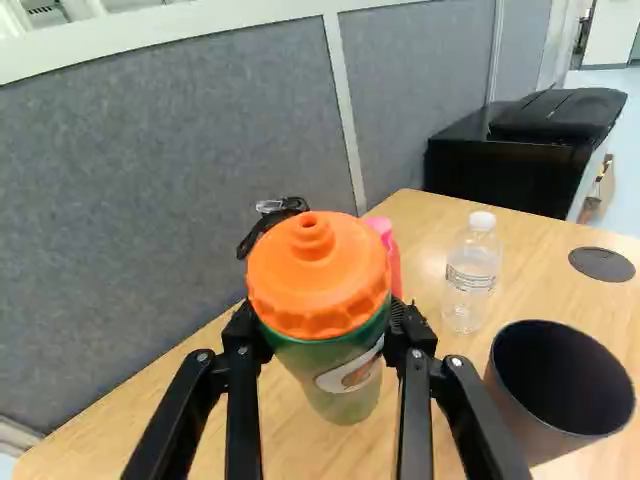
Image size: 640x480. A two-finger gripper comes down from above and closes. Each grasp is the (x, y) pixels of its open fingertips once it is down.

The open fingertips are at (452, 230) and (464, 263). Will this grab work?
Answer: No

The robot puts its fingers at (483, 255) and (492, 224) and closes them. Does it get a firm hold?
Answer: Yes

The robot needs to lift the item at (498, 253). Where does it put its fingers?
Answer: [[448, 236], [508, 233]]

